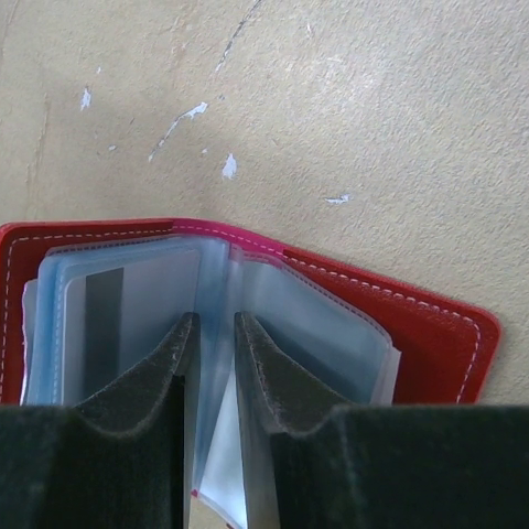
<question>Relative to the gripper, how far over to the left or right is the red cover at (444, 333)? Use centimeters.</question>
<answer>About 5.7 cm to the right, I think.</answer>
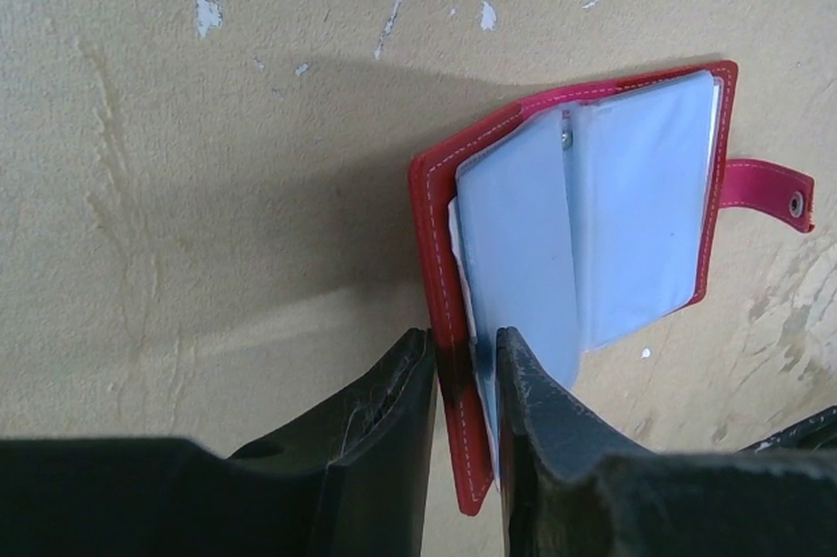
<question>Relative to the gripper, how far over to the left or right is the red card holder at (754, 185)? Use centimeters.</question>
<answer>About 11.2 cm to the right, I think.</answer>
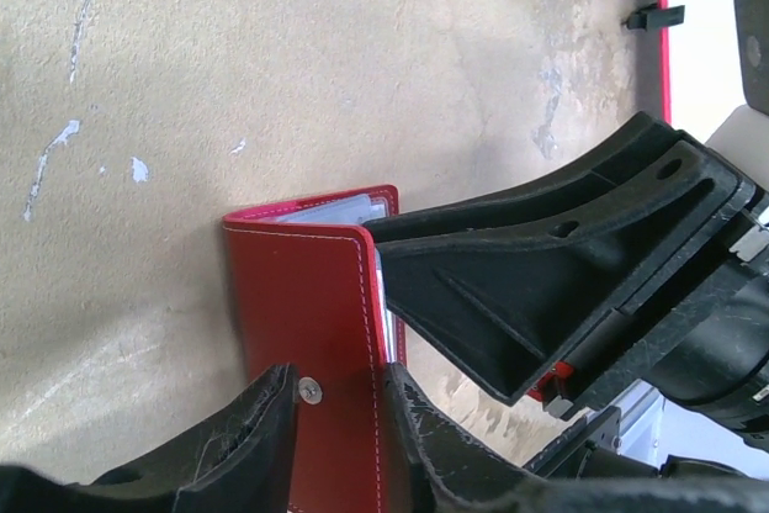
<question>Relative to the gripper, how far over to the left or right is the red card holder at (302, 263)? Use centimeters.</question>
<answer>About 1.1 cm to the left, I think.</answer>
